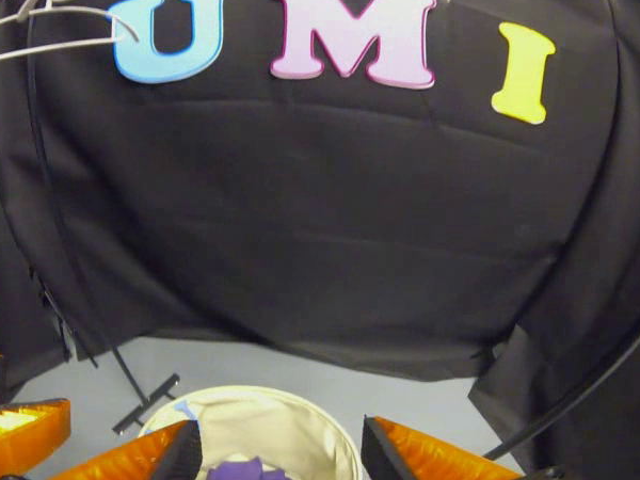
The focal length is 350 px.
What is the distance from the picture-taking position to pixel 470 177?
817 mm

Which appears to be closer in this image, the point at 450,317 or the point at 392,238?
the point at 392,238

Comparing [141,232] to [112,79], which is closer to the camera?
[112,79]

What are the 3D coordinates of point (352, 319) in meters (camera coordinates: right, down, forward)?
(0.115, 0.304, 1.129)

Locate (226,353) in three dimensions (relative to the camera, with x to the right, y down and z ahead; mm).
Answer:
(-356, 497, 1215)

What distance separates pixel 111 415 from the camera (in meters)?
0.873

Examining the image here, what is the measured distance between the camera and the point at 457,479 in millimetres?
80

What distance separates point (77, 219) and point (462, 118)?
45.26 inches

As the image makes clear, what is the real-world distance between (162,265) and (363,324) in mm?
720

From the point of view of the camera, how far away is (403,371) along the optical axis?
1168 mm

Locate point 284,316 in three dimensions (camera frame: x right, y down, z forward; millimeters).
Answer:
(-121, 298, 1143)

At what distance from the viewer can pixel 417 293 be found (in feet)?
3.446

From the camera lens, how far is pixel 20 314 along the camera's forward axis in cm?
89.6

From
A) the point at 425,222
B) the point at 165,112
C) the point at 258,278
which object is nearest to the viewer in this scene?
the point at 165,112

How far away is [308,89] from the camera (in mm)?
720

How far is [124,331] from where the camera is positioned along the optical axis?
4.010 feet

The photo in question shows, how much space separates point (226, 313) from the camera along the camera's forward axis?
1147mm

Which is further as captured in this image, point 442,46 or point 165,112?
point 165,112

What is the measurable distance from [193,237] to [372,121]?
62.4 centimetres

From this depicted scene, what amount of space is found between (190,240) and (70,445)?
36.25 inches

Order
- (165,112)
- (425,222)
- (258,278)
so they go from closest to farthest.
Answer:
(165,112) → (425,222) → (258,278)

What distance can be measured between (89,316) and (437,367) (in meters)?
1.406

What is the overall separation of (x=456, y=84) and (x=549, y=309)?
2.729 feet
